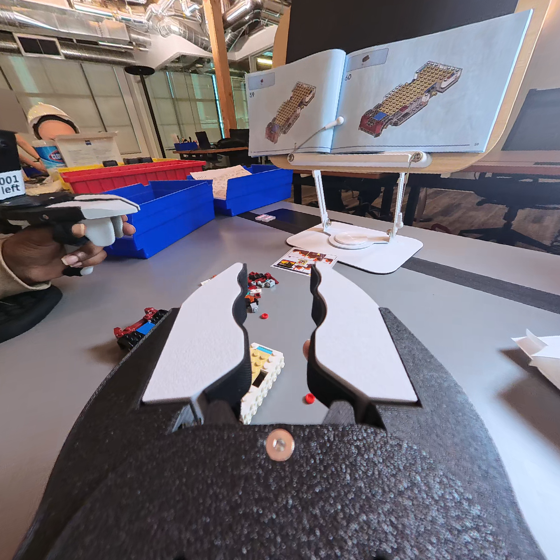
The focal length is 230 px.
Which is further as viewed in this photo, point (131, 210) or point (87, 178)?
point (87, 178)

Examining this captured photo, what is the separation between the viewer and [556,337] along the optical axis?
0.733 feet

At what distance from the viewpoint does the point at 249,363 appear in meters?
0.075

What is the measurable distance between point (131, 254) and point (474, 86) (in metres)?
0.568

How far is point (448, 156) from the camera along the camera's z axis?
0.949ft

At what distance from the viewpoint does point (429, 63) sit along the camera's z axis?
27.9 cm

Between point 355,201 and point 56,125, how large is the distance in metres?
2.655

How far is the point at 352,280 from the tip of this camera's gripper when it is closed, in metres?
0.235

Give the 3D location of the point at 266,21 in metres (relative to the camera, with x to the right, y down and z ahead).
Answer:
(-0.229, -4.372, 3.968)

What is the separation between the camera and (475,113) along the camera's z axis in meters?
0.264

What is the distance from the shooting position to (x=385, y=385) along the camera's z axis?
0.214 feet

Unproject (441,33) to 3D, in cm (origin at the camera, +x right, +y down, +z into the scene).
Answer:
(18.4, -28.2, 26.8)

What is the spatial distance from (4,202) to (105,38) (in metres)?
6.488

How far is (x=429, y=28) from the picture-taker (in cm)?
27.4

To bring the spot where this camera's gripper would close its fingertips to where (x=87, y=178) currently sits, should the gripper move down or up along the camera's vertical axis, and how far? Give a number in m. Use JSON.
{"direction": "up", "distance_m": 0.277}

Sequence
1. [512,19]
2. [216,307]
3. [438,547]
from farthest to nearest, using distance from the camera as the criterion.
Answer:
[512,19] → [216,307] → [438,547]

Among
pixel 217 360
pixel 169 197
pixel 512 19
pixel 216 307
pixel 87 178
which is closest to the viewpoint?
pixel 217 360

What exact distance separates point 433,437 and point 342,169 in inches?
14.99

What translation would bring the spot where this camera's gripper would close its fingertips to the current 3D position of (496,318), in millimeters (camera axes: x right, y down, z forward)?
(246, 51, 122)

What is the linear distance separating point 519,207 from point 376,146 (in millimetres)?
1990

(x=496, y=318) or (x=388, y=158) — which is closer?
(x=496, y=318)

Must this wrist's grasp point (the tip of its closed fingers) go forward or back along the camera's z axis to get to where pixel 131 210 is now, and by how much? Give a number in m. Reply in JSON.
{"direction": "forward", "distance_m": 0.152}

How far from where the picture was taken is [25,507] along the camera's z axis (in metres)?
0.149

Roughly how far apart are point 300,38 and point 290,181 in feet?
1.443

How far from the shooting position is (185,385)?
6.5 centimetres

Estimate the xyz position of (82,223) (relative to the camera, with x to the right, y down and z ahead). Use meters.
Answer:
(-0.242, -0.070, 0.288)

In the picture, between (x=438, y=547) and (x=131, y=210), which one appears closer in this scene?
(x=438, y=547)
